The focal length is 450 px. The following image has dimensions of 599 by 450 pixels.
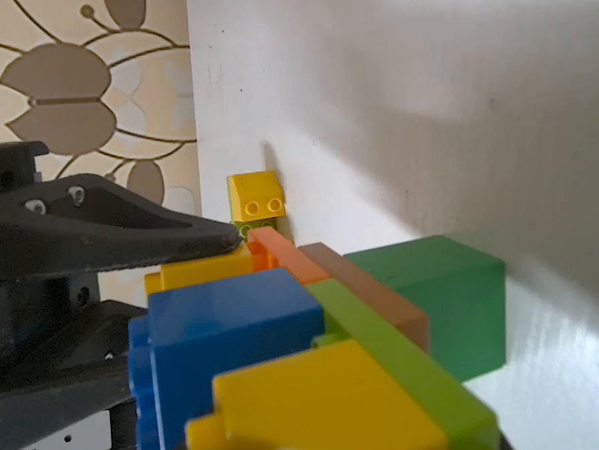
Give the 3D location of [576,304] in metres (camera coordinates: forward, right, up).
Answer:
(0.108, 0.068, -0.018)

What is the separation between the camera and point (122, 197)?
20.9 centimetres

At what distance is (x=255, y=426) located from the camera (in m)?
0.073

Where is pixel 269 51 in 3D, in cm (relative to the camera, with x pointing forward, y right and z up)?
(27.3, -1.7, 10.1)

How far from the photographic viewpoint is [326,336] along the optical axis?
0.099 metres

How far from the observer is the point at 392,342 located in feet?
0.290

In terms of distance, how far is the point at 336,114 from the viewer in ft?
0.667

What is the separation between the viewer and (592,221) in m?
0.099

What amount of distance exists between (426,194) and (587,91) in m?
0.065

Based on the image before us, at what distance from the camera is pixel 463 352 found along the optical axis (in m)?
0.131

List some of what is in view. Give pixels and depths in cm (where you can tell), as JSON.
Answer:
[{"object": "brown brick", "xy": [366, 286]}, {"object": "lime brick", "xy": [409, 361], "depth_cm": 8.3}, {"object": "dark green brick", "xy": [444, 298], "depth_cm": 12.6}, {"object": "yellow brick", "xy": [324, 438], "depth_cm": 6.9}]

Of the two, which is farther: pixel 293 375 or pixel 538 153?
pixel 538 153

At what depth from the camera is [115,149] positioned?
0.725m

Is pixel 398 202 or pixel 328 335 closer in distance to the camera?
pixel 328 335

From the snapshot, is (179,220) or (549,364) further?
(179,220)

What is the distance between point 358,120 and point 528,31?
8.9 centimetres

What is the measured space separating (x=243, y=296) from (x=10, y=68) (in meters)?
0.692

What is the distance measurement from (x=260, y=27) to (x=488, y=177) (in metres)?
0.202
